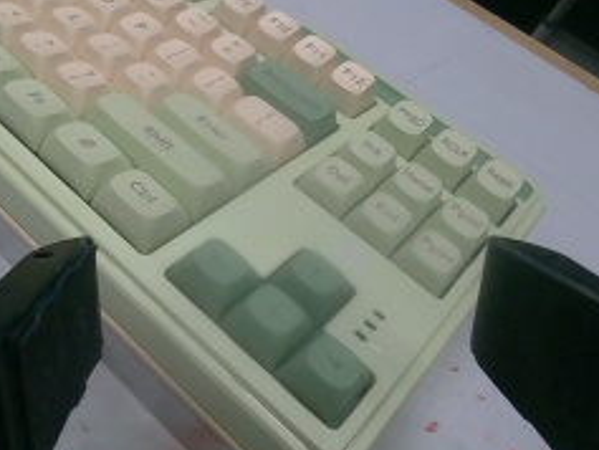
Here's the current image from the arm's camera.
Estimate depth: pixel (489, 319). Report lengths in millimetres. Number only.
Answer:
100
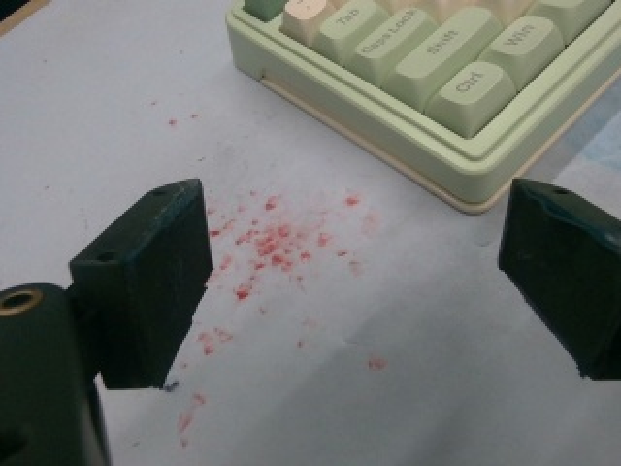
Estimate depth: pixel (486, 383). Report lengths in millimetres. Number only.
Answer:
108
